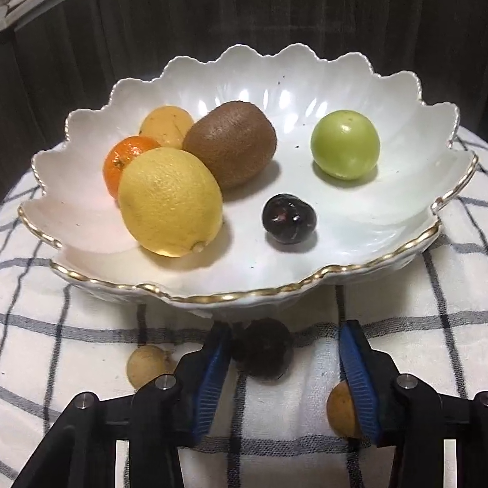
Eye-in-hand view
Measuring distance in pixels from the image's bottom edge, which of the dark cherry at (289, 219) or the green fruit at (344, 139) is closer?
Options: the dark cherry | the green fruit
the dark cherry
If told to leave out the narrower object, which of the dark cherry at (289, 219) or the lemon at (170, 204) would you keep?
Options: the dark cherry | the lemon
the lemon
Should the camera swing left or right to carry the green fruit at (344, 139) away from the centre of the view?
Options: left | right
left
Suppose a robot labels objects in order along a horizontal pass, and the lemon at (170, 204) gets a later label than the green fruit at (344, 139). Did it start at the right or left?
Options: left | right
right
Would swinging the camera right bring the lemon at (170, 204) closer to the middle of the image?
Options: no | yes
no
